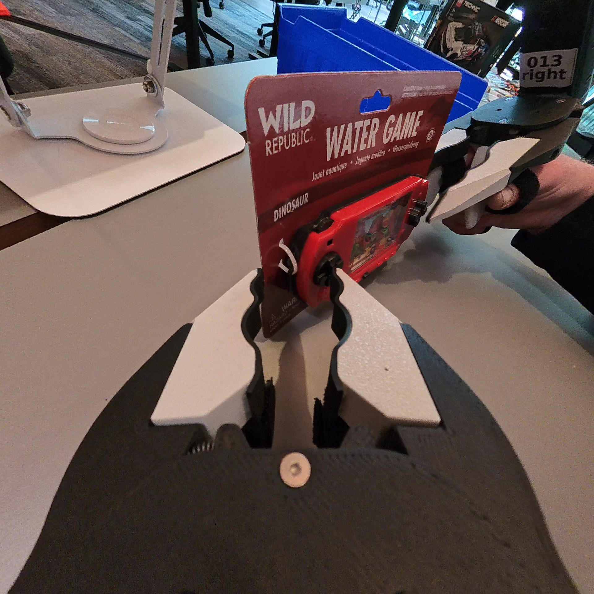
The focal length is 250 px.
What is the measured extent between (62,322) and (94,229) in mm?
81

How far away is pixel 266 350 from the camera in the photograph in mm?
181

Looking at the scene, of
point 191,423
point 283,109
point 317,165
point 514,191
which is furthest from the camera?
point 514,191

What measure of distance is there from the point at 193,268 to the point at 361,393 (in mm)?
174

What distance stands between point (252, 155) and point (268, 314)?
8.9 centimetres

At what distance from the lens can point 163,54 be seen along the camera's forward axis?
25.8cm

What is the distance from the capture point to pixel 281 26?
32.9cm

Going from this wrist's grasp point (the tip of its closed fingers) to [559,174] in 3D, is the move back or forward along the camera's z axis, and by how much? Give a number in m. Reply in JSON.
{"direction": "forward", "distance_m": 0.074}

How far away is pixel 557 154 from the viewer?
188 millimetres

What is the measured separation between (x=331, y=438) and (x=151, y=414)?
13.0 cm

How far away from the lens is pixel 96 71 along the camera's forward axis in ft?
5.588

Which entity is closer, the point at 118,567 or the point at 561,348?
the point at 118,567

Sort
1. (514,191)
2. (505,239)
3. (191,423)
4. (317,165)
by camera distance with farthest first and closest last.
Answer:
(505,239) > (514,191) > (317,165) > (191,423)

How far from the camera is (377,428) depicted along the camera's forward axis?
0.207 feet

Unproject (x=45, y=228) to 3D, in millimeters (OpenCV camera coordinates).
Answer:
(-188, -51, 186)

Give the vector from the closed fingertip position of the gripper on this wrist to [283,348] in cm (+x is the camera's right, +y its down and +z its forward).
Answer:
(-1.0, 5.4, 3.3)

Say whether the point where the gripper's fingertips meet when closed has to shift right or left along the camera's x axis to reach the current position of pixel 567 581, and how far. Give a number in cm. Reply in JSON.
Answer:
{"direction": "right", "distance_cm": 4.3}

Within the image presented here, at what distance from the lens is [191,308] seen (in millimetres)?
182

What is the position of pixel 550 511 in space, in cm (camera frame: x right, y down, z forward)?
(17.5, 14.8, 17.2)

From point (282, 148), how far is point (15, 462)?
0.628 feet

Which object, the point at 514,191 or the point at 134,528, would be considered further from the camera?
the point at 514,191

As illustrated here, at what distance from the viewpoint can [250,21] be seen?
10.271 ft

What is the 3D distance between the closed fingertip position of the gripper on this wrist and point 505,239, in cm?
37.0

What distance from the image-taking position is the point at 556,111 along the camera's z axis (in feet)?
0.649

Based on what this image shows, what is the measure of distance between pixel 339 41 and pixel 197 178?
0.823 ft

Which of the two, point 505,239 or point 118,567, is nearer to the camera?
point 118,567

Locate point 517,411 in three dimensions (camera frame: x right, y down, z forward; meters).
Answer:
(0.185, 0.096, 0.209)
